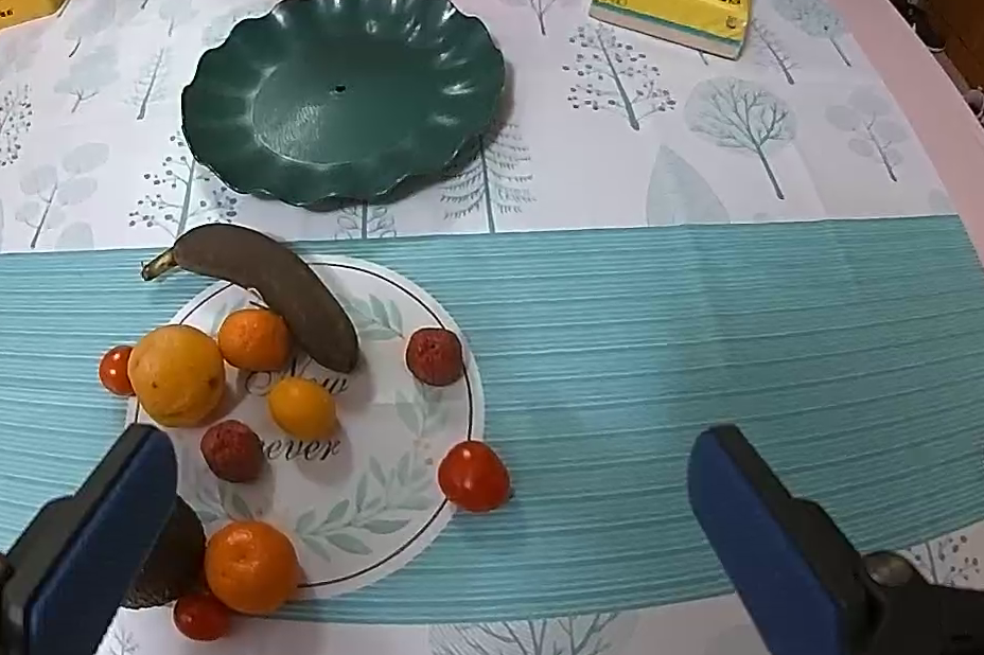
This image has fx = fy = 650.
Q: In a coordinate system for this image where y increases upward, would the red tomato near <473, 479> get a lower y value than the wrinkled red fruit near <432, 350>?
A: yes
Q: If your eyes travel up the frame, which of the red tomato near <473, 479> or the wrinkled red fruit near <432, 350> is the final one they meet?
A: the wrinkled red fruit
